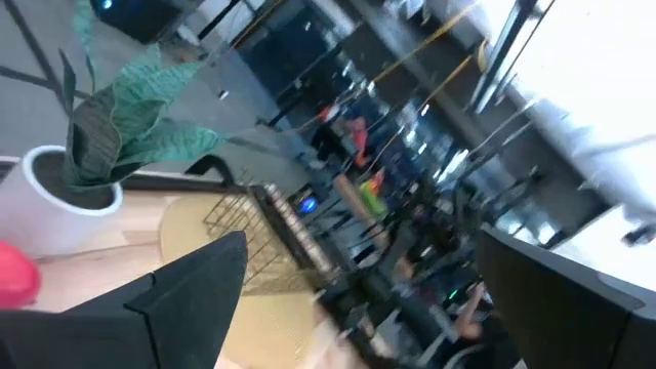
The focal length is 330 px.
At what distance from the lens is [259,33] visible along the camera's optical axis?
474.3 centimetres

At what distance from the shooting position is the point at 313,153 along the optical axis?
474.3 centimetres

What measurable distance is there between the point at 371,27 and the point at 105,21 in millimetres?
3039

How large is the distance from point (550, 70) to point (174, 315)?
13.302ft

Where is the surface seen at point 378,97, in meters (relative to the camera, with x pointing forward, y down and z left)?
(4.502, -1.222, -0.647)

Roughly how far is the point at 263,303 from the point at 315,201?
2564 millimetres

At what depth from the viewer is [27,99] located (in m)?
1.691

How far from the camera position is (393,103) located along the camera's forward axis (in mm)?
4472

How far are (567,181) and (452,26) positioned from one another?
238.5 cm

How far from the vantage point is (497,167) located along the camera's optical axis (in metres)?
4.122

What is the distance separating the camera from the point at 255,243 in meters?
0.729

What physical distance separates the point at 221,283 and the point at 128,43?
388.3 centimetres

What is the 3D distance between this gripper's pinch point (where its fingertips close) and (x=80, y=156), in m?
0.323

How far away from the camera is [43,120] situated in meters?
1.693

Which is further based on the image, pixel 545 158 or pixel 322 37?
pixel 322 37

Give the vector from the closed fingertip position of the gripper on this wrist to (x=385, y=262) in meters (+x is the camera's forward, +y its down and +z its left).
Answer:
(0.687, 0.161, -0.122)

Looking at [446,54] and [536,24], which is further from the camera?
[446,54]

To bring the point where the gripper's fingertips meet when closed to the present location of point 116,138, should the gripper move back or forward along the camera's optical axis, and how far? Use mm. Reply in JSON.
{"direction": "forward", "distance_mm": 205}

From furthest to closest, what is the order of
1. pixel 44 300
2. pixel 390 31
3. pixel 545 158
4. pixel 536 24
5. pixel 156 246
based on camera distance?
pixel 390 31 > pixel 545 158 > pixel 536 24 > pixel 156 246 > pixel 44 300

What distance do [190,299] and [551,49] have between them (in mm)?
3889

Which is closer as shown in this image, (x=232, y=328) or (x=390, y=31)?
(x=232, y=328)

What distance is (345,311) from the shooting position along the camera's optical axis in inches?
31.37

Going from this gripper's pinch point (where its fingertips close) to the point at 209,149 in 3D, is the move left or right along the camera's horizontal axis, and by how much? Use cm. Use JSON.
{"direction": "left", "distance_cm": 14.0}

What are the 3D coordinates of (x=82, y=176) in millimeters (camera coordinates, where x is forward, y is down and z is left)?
(328, -11, 248)

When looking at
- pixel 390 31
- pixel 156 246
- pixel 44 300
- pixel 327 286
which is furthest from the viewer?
pixel 390 31

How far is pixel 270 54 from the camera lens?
4746 millimetres

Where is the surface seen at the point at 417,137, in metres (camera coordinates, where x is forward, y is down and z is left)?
(4.447, -0.671, -1.161)
